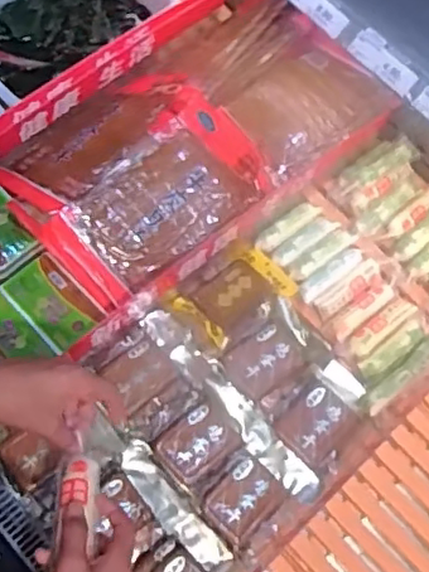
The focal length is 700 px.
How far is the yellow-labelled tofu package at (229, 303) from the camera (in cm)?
103.2
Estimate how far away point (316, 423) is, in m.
0.952
